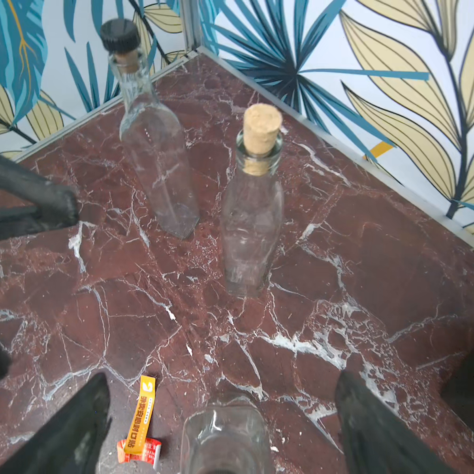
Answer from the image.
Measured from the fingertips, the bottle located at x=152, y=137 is 233 millimetres away.
